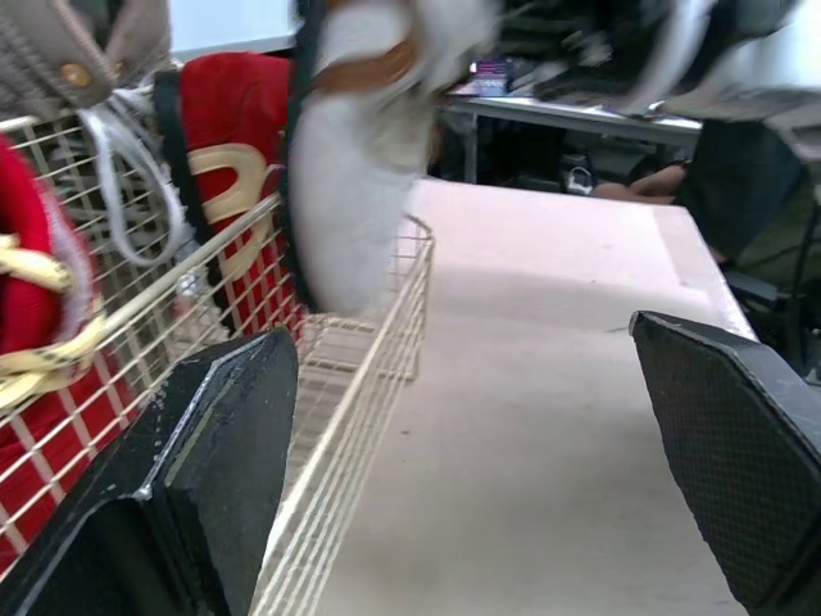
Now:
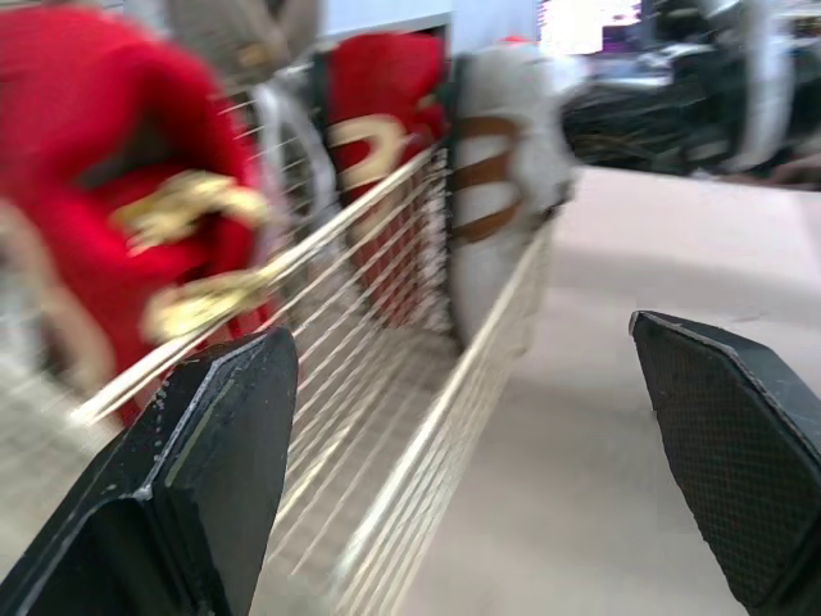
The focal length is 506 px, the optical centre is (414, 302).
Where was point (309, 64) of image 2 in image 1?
[153, 85]
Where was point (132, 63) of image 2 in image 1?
out of view
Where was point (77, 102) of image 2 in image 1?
out of view
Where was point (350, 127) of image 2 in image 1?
[205, 156]
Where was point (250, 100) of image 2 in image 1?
[80, 126]
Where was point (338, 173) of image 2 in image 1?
[198, 205]
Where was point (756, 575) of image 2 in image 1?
on the gripper
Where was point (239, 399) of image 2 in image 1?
on the gripper
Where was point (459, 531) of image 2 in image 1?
[353, 592]
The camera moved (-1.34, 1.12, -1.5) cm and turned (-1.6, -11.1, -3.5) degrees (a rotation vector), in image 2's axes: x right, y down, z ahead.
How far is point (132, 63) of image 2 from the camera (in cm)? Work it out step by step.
Match in image 1: out of view, so can't triangulate
Depth ≈ 11.8 cm
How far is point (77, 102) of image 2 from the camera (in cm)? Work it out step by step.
Match in image 1: out of view, so can't triangulate
Depth ≈ 11.3 cm
